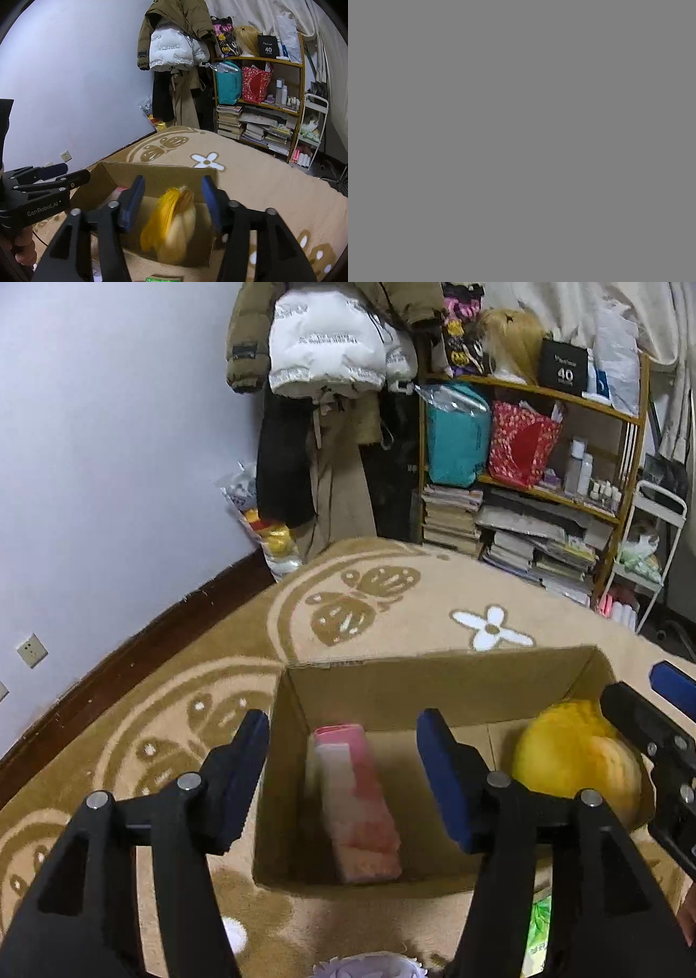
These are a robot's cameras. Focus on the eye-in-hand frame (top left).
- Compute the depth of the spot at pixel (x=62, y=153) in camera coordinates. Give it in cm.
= 88.8
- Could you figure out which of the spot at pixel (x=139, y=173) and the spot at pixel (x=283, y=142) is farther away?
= spot at pixel (x=283, y=142)
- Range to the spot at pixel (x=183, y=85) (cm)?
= 101.7
